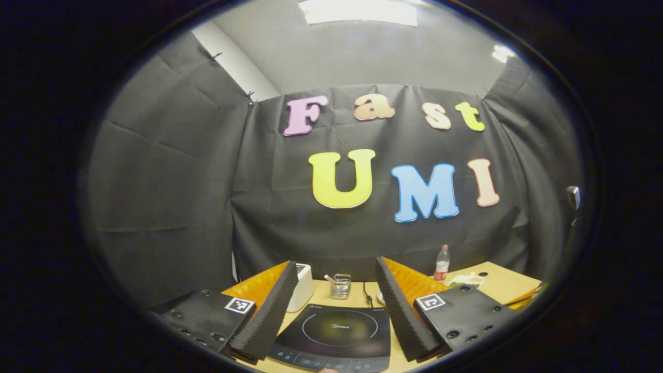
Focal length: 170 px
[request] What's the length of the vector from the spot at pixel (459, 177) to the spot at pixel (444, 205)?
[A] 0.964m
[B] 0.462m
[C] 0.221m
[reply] C
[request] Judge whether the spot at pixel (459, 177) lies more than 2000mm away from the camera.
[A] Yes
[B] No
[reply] B
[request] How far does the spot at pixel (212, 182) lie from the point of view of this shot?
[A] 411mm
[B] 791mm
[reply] B
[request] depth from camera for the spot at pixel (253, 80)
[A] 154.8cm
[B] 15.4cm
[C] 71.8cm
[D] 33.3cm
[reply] A
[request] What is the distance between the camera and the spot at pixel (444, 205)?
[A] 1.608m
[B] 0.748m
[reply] B
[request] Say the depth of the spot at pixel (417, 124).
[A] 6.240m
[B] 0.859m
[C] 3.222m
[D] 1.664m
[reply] B
